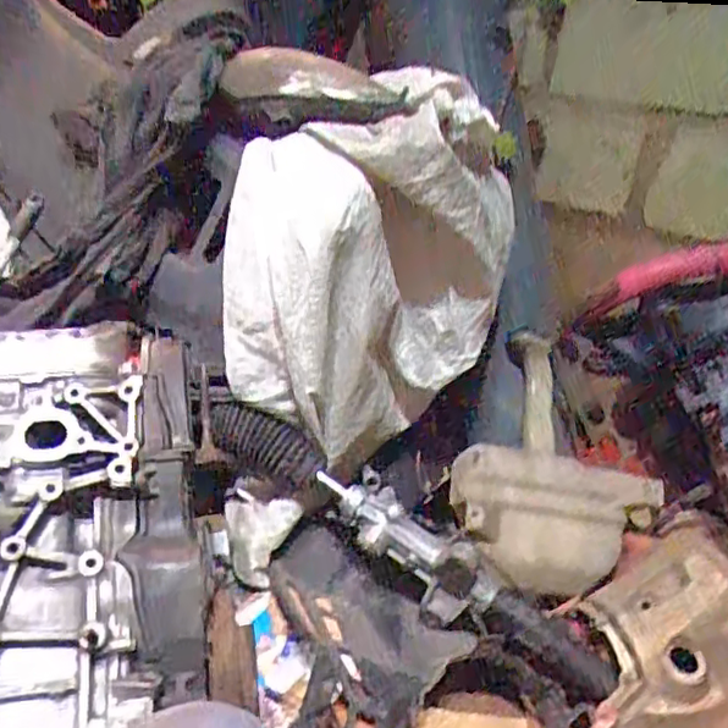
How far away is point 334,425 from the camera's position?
0.99 metres

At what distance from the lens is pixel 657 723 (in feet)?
2.71

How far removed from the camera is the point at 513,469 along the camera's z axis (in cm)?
99.7

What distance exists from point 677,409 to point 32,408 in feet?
2.88

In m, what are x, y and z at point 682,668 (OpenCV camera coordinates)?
(0.371, 0.355, 0.842)

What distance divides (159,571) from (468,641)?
0.42 meters

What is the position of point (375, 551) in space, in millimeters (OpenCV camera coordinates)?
(15, 249, 960)

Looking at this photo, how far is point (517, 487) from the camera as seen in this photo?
985mm

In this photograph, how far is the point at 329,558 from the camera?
989 millimetres

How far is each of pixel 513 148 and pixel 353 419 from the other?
1.383ft

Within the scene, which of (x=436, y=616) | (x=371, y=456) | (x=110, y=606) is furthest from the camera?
(x=371, y=456)

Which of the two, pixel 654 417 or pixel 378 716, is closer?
pixel 378 716

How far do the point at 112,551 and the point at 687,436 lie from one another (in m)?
0.83

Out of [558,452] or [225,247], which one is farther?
[558,452]

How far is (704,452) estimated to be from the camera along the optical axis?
42.25 inches

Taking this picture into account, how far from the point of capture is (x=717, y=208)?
107.2 cm

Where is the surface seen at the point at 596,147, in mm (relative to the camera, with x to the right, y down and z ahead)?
(320, -298, 993)

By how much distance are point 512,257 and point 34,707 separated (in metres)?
0.77

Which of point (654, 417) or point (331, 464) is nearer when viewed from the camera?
point (331, 464)

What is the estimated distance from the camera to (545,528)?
1.00 m

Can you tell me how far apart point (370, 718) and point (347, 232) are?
574mm

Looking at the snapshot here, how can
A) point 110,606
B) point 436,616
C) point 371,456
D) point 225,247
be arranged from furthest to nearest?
1. point 371,456
2. point 436,616
3. point 225,247
4. point 110,606

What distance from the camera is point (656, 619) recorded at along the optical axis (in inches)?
34.40
